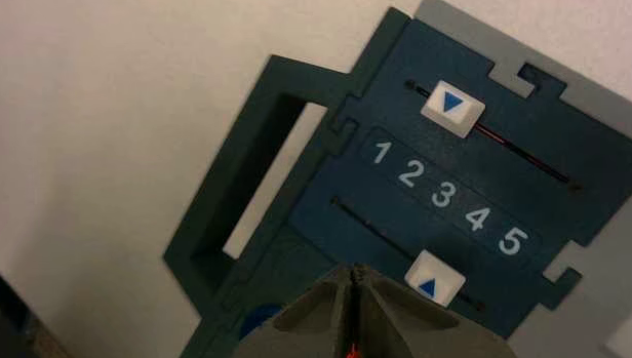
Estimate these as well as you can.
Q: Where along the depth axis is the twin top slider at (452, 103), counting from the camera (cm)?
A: 14.9cm.
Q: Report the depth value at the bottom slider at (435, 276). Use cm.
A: 15.8cm, roughly.
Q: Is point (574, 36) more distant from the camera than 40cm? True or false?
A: False
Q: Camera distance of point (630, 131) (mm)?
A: Roughly 141mm from the viewpoint.
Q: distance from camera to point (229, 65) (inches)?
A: That's 12.1in.
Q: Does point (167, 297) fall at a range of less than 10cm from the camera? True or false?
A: False
